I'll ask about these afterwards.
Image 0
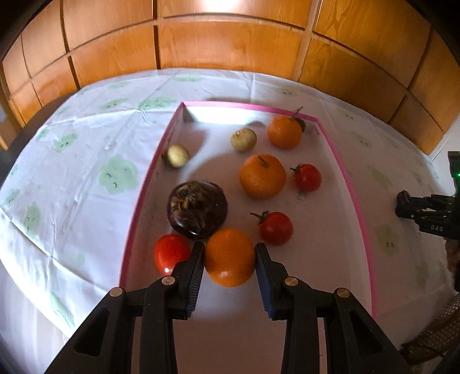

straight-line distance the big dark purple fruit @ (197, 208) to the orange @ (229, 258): 44 mm
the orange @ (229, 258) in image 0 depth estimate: 97 mm
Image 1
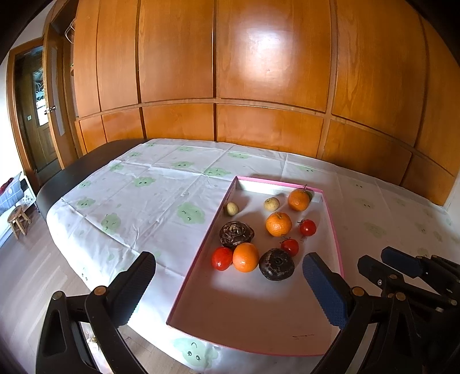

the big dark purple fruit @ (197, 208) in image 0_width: 45 mm
